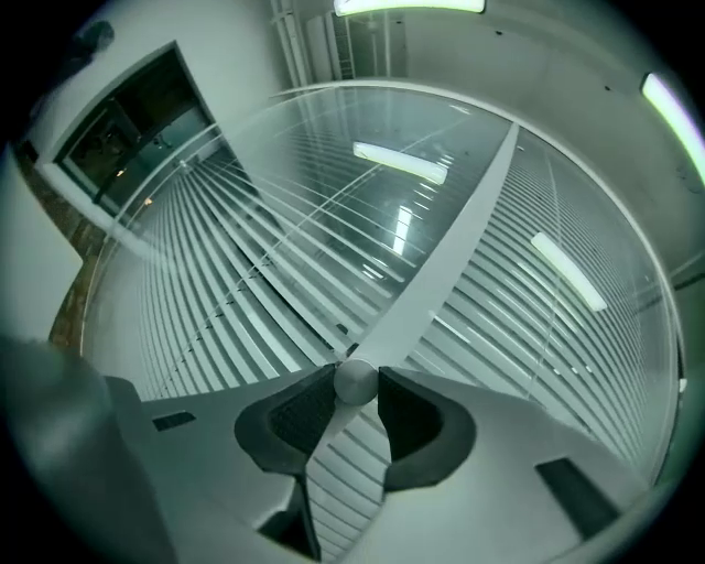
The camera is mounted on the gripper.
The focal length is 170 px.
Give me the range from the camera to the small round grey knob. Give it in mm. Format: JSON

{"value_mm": 103}

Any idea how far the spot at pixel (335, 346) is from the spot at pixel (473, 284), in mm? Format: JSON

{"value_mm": 157}

